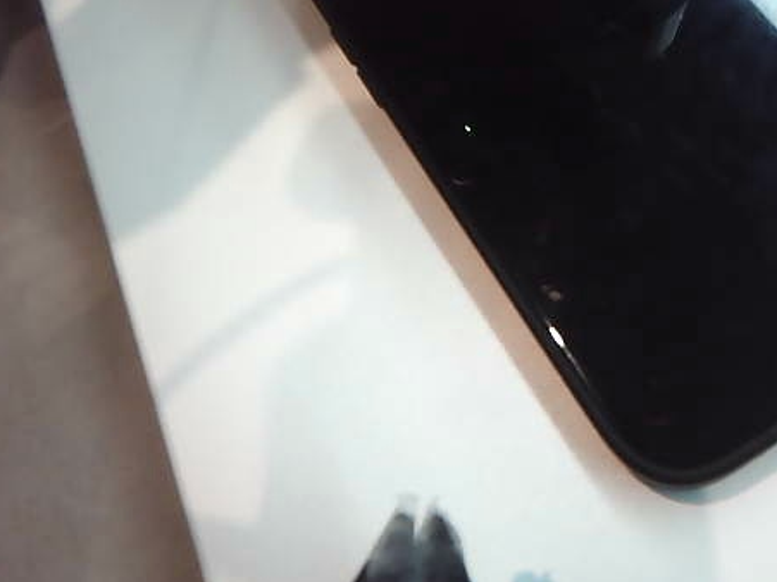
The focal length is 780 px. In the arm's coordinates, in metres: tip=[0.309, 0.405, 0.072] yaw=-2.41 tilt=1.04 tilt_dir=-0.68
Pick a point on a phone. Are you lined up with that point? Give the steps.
Phone: at (724, 205)
Spot straight below the gripper: (502, 548)
Error right in the picture ≈ 0.043 m
Error up in the picture ≈ 0.055 m
Picture right, in the arm's axes = (cos(yaw), sin(yaw)) = (cos(-2.41), sin(-2.41)) = (-0.744, -0.668)
Picture up, in the arm's axes = (-sin(yaw), cos(yaw)) = (0.668, -0.744)
Move = error right · picture right + error up · picture up = 0.043 · (-0.744, -0.668) + 0.055 · (0.668, -0.744) = (0.005, -0.070) m
New position = tip + move = (0.309, 0.405) + (0.005, -0.070) = (0.314, 0.335) m
Distance to move = √(0.005² + (-0.070)²) = 0.070 m
Lined up (within 0.02 m)? 0.070 ≥ 0.02, so no
